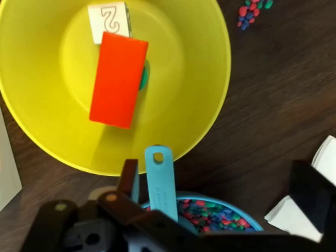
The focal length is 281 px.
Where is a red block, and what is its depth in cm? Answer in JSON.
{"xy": [118, 80], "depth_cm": 18.4}
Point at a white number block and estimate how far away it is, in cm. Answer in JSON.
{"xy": [109, 20], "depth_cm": 22.8}
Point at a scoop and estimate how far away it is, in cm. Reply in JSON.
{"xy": [162, 184], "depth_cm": 22.7}
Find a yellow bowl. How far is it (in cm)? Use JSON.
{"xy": [197, 84], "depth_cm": 25.0}
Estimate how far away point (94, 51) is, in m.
0.266
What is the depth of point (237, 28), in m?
0.264
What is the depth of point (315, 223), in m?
0.133
